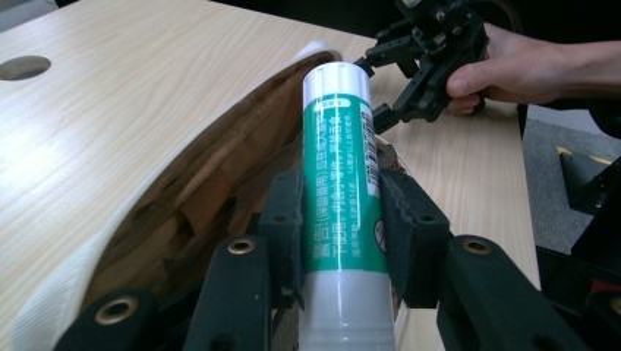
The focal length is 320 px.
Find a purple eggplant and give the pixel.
Can't see any purple eggplant.

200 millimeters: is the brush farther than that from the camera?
No brush in view.

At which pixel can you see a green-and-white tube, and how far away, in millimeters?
column 340, row 176, 96 millimeters

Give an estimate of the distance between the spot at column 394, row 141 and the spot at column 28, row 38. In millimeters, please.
438 millimeters.

